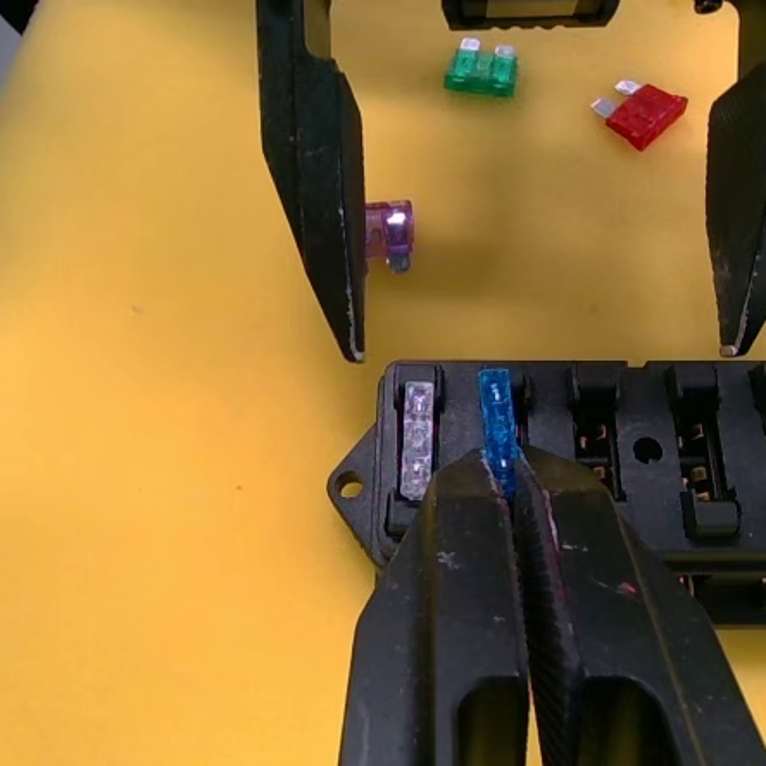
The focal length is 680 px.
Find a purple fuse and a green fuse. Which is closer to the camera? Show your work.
Purple fuse: at (389, 230), depth ~ 15.2 cm
Green fuse: at (483, 71), depth ~ 17.4 cm
Compare the depths: 15.2 < 17.4
Closer to the camera: purple fuse
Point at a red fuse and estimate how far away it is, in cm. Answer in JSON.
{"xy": [646, 116], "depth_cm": 16.8}
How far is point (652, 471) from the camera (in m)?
0.109
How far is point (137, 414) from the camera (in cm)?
14.1
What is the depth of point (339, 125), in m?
0.115
